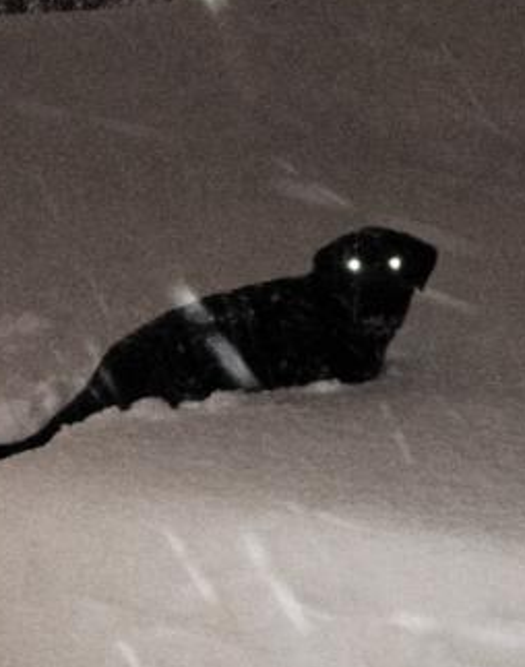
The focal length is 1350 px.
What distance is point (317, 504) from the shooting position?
2848mm

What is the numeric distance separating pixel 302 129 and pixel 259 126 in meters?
0.29

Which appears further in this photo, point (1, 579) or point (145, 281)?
point (145, 281)

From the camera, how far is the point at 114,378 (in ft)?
12.0

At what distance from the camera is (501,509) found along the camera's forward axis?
110 inches

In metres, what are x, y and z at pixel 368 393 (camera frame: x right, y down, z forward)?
(0.30, 0.17, 3.77)

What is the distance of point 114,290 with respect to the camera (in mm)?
5255

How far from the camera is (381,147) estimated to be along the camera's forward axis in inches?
342

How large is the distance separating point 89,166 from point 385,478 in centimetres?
508

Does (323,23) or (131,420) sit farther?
(323,23)

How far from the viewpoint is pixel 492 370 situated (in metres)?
4.03

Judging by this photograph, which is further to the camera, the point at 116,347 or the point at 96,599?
the point at 116,347

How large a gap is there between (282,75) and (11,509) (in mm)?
7242

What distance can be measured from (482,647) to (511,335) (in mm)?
2212

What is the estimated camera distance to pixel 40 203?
6833 mm

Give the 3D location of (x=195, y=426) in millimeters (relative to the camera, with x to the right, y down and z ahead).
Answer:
(-171, 237, 3448)

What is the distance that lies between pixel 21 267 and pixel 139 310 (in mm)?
890

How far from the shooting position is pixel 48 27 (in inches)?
415

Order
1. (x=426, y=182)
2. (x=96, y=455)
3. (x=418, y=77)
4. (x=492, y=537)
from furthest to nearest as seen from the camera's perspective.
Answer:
(x=418, y=77) > (x=426, y=182) > (x=96, y=455) > (x=492, y=537)

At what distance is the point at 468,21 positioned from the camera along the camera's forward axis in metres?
10.9

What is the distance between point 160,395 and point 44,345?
86 cm

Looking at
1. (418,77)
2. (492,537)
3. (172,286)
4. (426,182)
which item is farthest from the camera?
(418,77)

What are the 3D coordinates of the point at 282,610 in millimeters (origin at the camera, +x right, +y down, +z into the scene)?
(38, 538, 2635)
